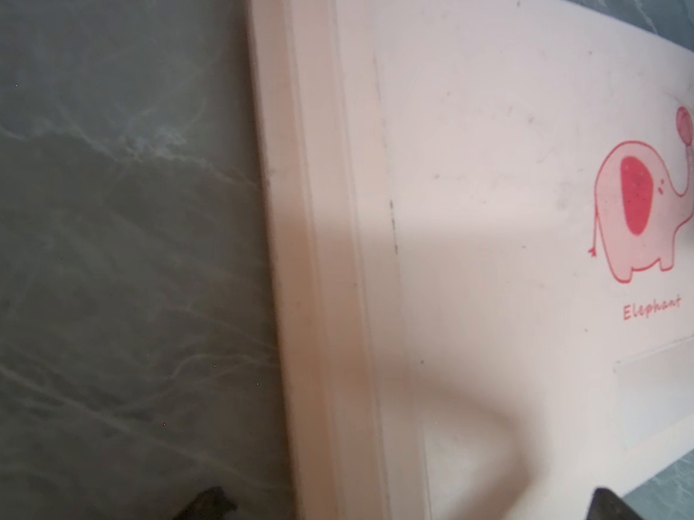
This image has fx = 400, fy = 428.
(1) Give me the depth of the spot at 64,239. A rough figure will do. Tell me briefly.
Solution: The spot at 64,239 sits about 10 centimeters away.
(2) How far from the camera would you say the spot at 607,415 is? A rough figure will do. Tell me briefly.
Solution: That's 11 centimeters.
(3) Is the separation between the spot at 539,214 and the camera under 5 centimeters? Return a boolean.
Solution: False
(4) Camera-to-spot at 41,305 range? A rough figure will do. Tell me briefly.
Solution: 10 centimeters from the camera.
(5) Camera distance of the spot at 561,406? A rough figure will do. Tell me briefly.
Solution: It's roughly 10 centimeters from the lens.
